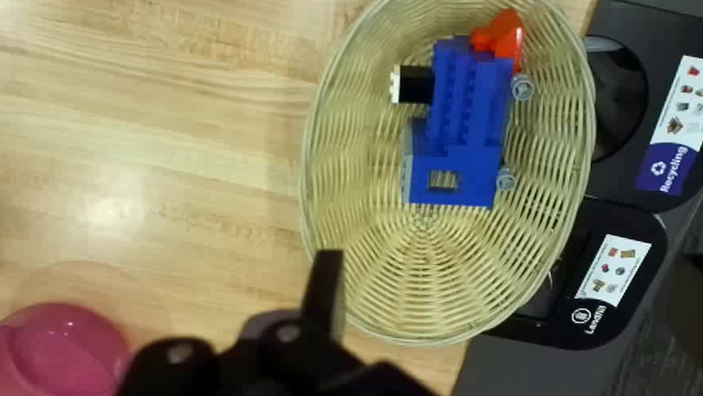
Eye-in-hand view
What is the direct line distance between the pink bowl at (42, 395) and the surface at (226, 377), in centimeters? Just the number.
45.0
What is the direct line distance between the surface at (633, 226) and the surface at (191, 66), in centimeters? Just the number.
77.1
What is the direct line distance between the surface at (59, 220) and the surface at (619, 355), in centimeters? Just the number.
127.2
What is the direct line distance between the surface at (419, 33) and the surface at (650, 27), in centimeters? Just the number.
60.6
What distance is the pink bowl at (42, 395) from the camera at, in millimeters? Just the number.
484
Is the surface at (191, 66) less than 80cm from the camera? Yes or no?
yes
